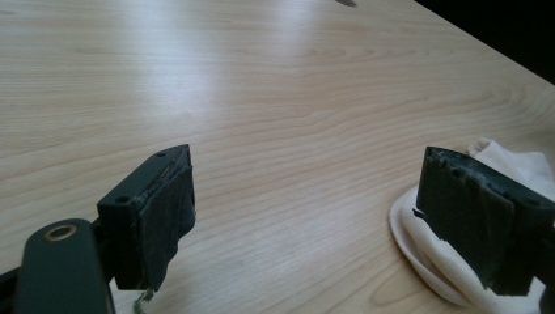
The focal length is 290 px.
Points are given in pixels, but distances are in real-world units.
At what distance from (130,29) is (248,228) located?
20.4 cm

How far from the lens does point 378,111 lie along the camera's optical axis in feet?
0.829

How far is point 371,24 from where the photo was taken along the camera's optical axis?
42.4cm

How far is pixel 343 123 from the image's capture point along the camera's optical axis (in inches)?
8.88

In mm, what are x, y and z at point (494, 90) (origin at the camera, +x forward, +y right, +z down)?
(371, 285, -87)

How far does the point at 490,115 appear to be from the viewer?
1.029ft

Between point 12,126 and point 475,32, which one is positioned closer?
point 12,126

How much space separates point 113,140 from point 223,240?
84 millimetres

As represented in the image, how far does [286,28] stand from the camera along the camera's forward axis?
327 mm

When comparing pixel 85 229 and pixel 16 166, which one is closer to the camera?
pixel 85 229

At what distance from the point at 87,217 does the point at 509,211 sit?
0.493 feet

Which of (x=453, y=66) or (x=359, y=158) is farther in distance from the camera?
(x=453, y=66)

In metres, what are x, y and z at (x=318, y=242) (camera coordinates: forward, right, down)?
(0.147, 0.021, 0.044)

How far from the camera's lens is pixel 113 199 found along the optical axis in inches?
2.57

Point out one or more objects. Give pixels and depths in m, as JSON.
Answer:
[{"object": "sock", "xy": [450, 262], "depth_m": 0.143}]

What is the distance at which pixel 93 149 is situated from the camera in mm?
149

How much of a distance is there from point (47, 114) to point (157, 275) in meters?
0.137

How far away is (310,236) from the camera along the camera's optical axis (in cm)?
14.8
